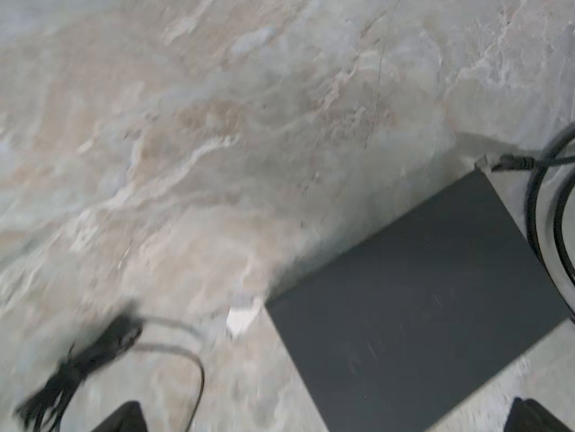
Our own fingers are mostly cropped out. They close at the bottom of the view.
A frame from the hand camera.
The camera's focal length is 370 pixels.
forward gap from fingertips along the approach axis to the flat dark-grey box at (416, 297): 0.114m
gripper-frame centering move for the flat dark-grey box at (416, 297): 0.057m right; 0.057m down
